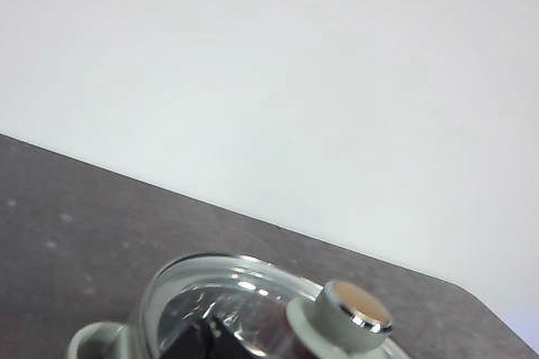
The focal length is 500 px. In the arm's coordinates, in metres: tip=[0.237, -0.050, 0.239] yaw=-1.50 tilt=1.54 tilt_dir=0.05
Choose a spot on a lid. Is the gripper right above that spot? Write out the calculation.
Lid: at (287, 344)
Going straight down, the gripper lands: below the picture
Error right in the picture ≈ 0.088 m
Error up in the picture ≈ 0.142 m
Picture right, in the arm's axes = (cos(yaw), sin(yaw)) = (cos(-1.50), sin(-1.50)) = (0.071, -0.997)
Picture up, in the arm's axes = (-sin(yaw), cos(yaw)) = (0.997, 0.071)
Move = error right · picture right + error up · picture up = 0.088 · (0.071, -0.997) + 0.142 · (0.997, 0.071) = (0.148, -0.078) m
New position = tip + move = (0.237, -0.050) + (0.148, -0.078) = (0.385, -0.128) m
Distance to move = √(0.148² + (-0.078)²) = 0.167 m
Lined up (within 0.02 m)? 0.167 ≥ 0.02, so no
